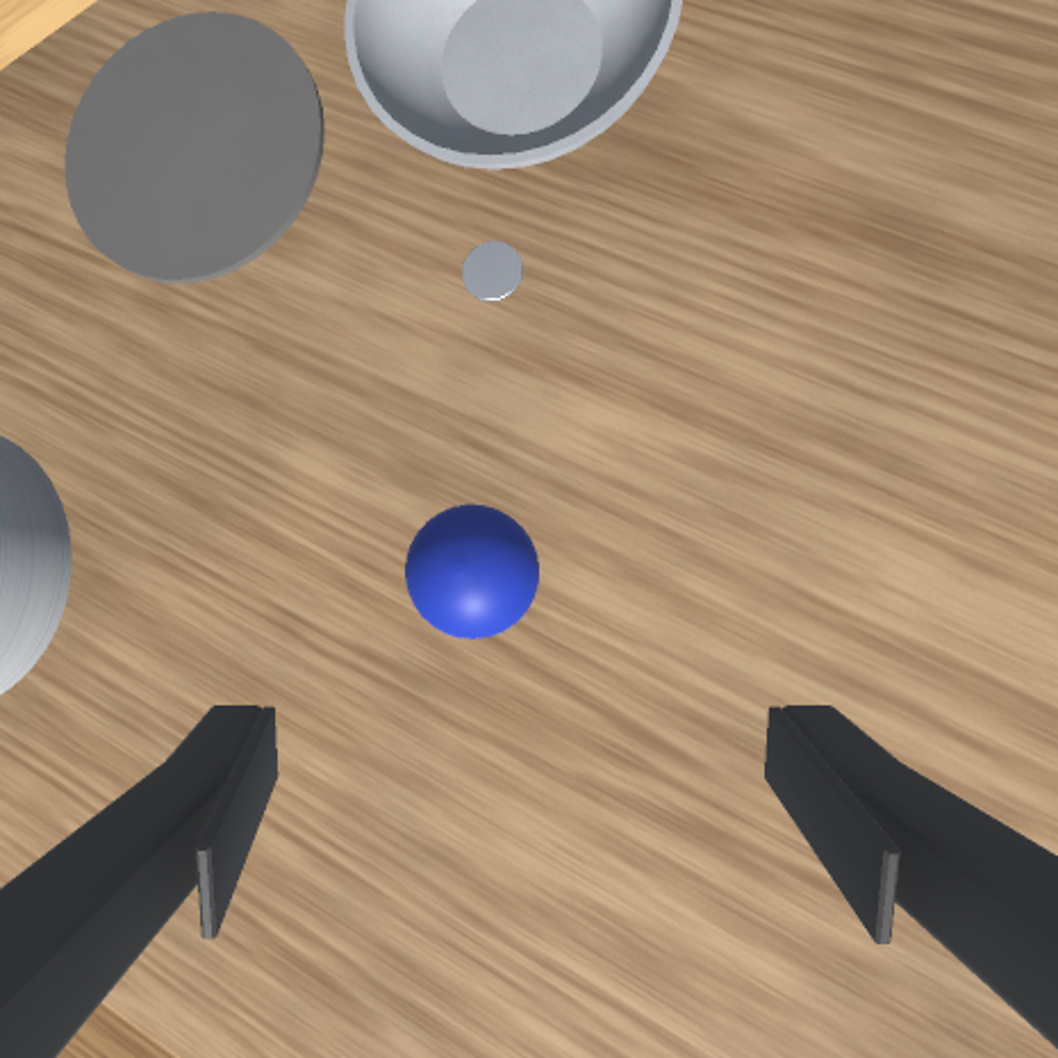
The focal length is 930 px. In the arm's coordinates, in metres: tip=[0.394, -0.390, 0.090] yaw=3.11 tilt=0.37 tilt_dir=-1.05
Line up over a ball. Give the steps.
Ball: pixel (472, 572)
Going straight down, the gripper lands at: (580, 681)
Error right in the picture ≈ -0.026 m
Error up in the picture ≈ 0.031 m
Picture right, in the arm's axes = (cos(yaw), sin(yaw)) = (cos(3.11), sin(3.11)) = (-1.000, 0.032)
Picture up, in the arm's axes = (-sin(yaw), cos(yaw)) = (-0.032, -1.000)
Move = error right × picture right + error up × picture up = -0.026 × (-1.000, 0.032) + 0.031 × (-0.032, -1.000) = (0.025, -0.032) m
Target = tip + move = (0.394, -0.390) + (0.025, -0.032) = (0.419, -0.422) m
Length of the move = √(0.025² + (-0.032)²) = 0.041 m
Lined up before the move (within 0.02 m)? 0.041 ≥ 0.02, so no
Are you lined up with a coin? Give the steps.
Coin: pixel (492, 271)
Going straight down, the gripper lands at: (580, 681)
Error right in the picture ≈ -0.026 m
Error up in the picture ≈ 0.131 m
Picture right, in the arm's axes = (cos(yaw), sin(yaw)) = (cos(3.11), sin(3.11)) = (-1.000, 0.032)
Picture up, in the arm's axes = (-sin(yaw), cos(yaw)) = (-0.032, -1.000)
Move = error right × picture right + error up × picture up = -0.026 × (-1.000, 0.032) + 0.131 × (-0.032, -1.000) = (0.022, -0.132) m
Target = tip + move = (0.394, -0.390) + (0.022, -0.132) = (0.416, -0.522) m
Length of the move = √(0.022² + (-0.132)²) = 0.134 m
Lined up (within 0.02 m)? 0.134 ≥ 0.02, so no
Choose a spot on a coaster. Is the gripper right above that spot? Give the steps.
Coaster: pixel (194, 146)
Going straight down, the gripper lands at: (580, 681)
Error right in the picture ≈ -0.132 m
Error up in the picture ≈ 0.186 m
Picture right, in the arm's axes = (cos(yaw), sin(yaw)) = (cos(3.11), sin(3.11)) = (-1.000, 0.032)
Picture up, in the arm's axes = (-sin(yaw), cos(yaw)) = (-0.032, -1.000)
Move = error right × picture right + error up × picture up = -0.132 × (-1.000, 0.032) + 0.186 × (-0.032, -1.000) = (0.126, -0.190) m
Target = tip + move = (0.394, -0.390) + (0.126, -0.190) = (0.520, -0.580) m
Length of the move = √(0.126² + (-0.190)²) = 0.228 m
Lined up (within 0.02 m)? 0.228 ≥ 0.02, so no
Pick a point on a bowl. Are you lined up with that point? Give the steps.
Bowl: pixel (508, 53)
Going straight down, the gripper lands at: (580, 681)
Error right in the picture ≈ -0.019 m
Error up in the picture ≈ 0.204 m
Picture right, in the arm's axes = (cos(yaw), sin(yaw)) = (cos(3.11), sin(3.11)) = (-1.000, 0.032)
Picture up, in the arm's axes = (-sin(yaw), cos(yaw)) = (-0.032, -1.000)
Move = error right × picture right + error up × picture up = -0.019 × (-1.000, 0.032) + 0.204 × (-0.032, -1.000) = (0.012, -0.205) m
Target = tip + move = (0.394, -0.390) + (0.012, -0.205) = (0.406, -0.595) m
Length of the move = √(0.012² + (-0.205)²) = 0.205 m
Lined up (within 0.02 m)? 0.205 ≥ 0.02, so no
